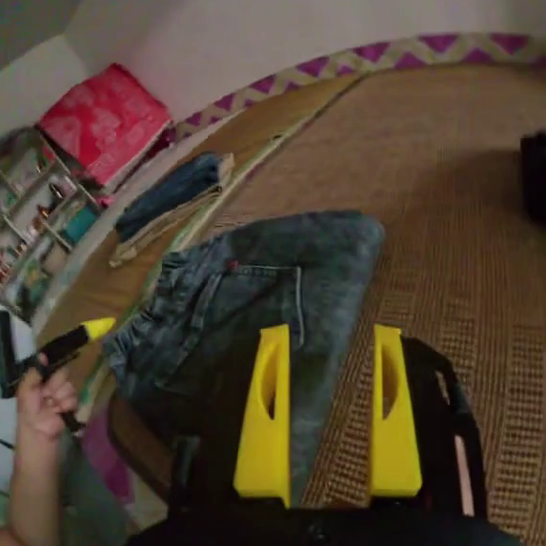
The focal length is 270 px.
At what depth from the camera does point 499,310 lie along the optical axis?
0.196 meters

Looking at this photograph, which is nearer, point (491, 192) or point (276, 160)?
point (491, 192)

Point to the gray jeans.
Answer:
(272, 282)

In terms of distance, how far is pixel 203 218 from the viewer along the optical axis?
662 mm

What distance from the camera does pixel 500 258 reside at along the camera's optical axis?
23.0cm

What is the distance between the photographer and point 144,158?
2.376m

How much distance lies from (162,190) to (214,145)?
26.84 inches

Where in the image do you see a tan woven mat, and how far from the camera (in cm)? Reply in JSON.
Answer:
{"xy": [539, 359], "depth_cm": 14.6}

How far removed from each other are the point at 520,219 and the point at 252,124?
1.310 m

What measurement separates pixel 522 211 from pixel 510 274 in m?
0.125

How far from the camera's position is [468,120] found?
0.490 m

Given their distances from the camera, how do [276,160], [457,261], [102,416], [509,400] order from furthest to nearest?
[276,160] > [102,416] > [457,261] > [509,400]

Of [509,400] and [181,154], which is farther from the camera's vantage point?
[181,154]

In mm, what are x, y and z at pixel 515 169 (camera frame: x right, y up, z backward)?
(373, 195, -315)

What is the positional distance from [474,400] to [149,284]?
597mm

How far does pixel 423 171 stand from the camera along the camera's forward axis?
1.330 ft

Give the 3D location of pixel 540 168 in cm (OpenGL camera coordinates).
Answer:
(30.1, 14.8, -21.0)

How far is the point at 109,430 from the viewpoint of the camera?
14.15 inches

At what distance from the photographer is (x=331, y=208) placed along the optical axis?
0.437 metres
